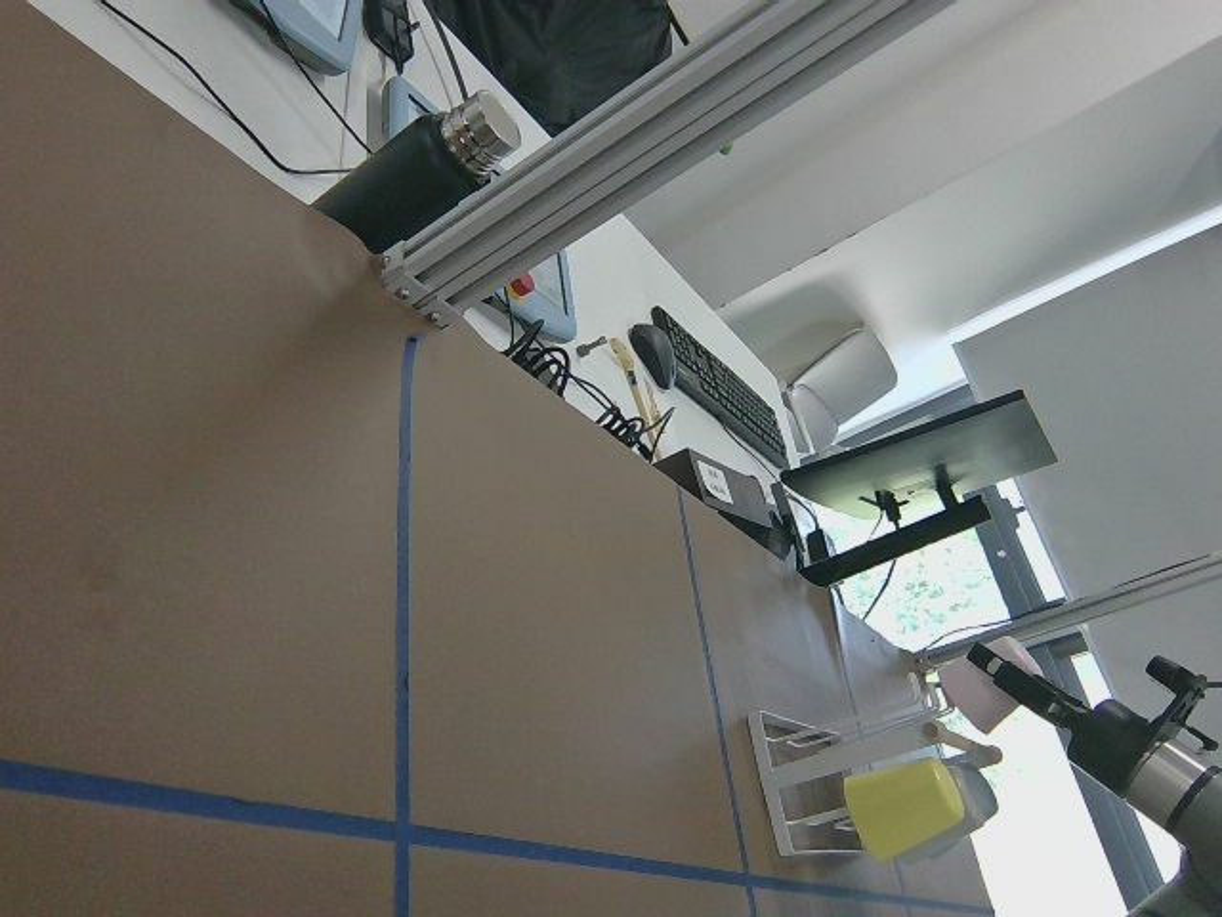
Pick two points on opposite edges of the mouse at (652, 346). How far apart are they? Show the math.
Actual span ≈ 10.3 cm
Edges: (638, 323), (675, 381)
Apparent span = √((675 - 638)² + (381 - 323)²) = 69 px
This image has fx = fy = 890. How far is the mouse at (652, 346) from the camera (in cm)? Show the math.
Distance from the camera = focal length · actual span / apparent span = 890 · 10.3 / 69 = 132.9 cm
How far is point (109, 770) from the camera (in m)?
0.354
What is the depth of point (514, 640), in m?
0.611
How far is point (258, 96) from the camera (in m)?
0.795
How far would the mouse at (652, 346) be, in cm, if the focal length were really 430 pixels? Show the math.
Distance from the camera = focal length · actual span / apparent span = 430 · 10.3 / 69 = 64.2 cm
